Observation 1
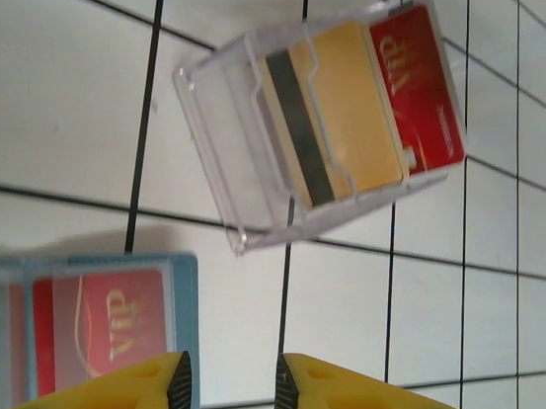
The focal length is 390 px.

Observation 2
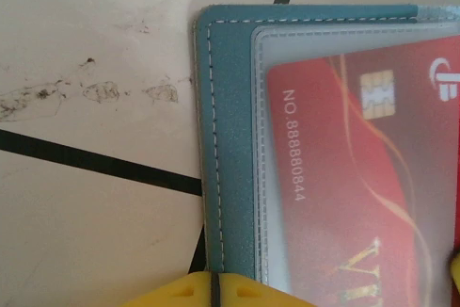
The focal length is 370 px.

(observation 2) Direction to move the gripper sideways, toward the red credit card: right.
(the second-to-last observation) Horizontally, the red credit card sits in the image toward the right.
